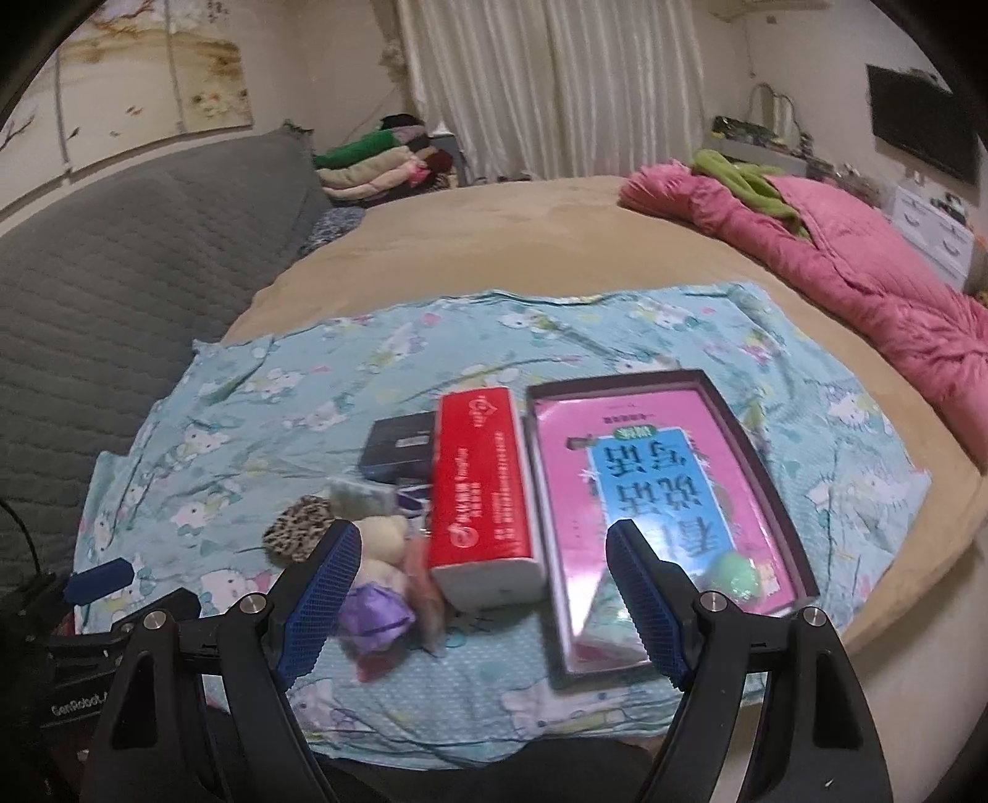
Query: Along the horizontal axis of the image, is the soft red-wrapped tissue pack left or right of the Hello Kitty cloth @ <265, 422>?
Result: right
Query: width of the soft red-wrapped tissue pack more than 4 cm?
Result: yes
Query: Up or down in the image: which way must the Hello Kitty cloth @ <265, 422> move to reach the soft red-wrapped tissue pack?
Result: down
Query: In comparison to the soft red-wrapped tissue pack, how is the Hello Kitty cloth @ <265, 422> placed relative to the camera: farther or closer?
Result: farther
